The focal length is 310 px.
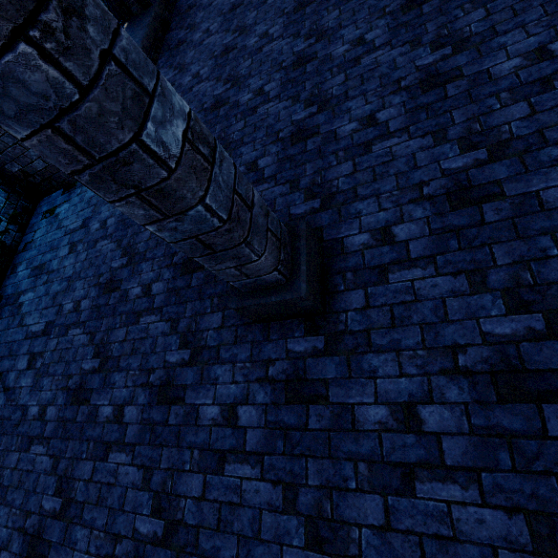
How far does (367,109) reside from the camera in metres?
3.50

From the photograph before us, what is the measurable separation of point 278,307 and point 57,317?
4.13 m

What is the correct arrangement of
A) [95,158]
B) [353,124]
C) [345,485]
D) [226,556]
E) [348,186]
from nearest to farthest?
[95,158] < [345,485] < [226,556] < [348,186] < [353,124]

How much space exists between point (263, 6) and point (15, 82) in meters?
6.54

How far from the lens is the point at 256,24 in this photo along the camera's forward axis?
569cm

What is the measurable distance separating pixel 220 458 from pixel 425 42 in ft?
15.7

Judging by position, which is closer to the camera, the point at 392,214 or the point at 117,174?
the point at 117,174

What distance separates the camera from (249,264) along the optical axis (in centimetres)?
211

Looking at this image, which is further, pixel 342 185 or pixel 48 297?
pixel 48 297

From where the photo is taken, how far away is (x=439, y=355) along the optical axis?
84.6 inches

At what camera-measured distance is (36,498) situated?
341 cm

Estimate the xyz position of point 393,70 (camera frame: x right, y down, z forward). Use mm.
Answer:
(1304, -2373, 3565)

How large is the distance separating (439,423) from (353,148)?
275 cm

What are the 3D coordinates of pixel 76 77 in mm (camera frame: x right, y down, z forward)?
(-690, -685, 1077)

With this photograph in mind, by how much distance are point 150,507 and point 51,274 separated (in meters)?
4.61

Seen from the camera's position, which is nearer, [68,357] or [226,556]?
[226,556]

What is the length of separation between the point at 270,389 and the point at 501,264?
2.04m

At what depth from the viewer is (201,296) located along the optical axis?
3507 mm

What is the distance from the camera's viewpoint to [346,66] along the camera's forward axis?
3989 millimetres

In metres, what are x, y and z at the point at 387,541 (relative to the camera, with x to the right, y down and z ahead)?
(0.68, 1.65, 1.85)

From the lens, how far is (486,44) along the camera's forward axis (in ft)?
10.2

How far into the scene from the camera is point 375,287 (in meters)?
2.59

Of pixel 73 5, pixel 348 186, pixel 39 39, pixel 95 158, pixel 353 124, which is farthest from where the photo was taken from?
pixel 353 124
